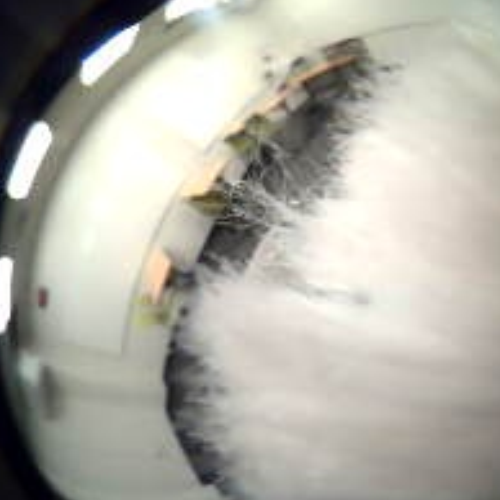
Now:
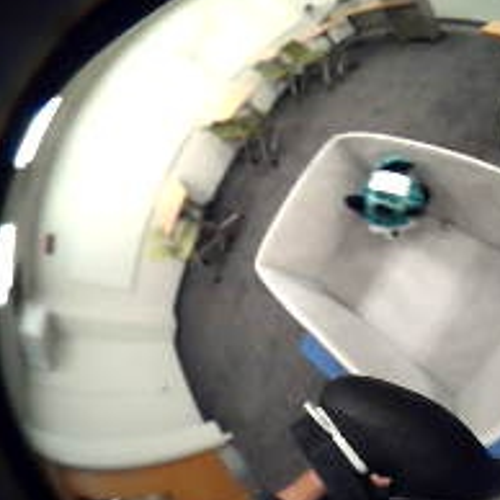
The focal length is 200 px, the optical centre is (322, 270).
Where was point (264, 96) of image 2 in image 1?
[234, 170]
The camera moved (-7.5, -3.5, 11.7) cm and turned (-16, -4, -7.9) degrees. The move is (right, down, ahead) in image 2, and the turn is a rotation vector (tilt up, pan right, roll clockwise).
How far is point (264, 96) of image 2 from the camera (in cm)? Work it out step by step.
In image 1: (234, 170)
Lens distortion: too large to triangulate
Estimated depth ≈ 193.0 cm
